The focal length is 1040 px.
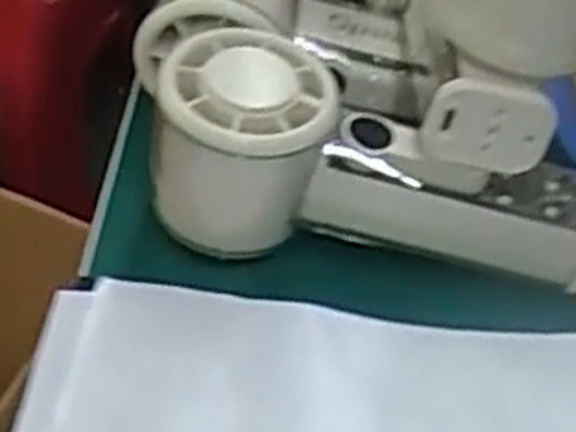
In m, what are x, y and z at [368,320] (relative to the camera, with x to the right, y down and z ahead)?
(0.026, 0.034, 0.340)

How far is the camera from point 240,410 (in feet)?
1.041

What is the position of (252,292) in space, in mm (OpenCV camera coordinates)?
(-12, 26, 351)

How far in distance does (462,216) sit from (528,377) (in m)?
0.056

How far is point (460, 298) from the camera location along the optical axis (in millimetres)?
345

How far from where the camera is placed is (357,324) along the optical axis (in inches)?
13.37

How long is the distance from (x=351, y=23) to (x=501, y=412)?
0.157 meters

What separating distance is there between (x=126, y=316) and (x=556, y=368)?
5.42 inches

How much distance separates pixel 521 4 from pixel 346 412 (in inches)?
5.37

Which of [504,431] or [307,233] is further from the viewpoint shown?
[307,233]

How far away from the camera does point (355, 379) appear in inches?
12.89

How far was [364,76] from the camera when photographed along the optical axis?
38.5 cm

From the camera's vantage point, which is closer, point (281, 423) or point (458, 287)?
point (281, 423)

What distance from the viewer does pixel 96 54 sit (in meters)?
1.092

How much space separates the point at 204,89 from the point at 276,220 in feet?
0.177

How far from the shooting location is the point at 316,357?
1.087ft

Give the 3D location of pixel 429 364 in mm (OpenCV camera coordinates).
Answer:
(45, 48, 332)

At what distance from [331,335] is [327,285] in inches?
0.72

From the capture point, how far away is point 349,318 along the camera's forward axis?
341 millimetres

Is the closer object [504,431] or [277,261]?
[504,431]

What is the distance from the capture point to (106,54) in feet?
3.585
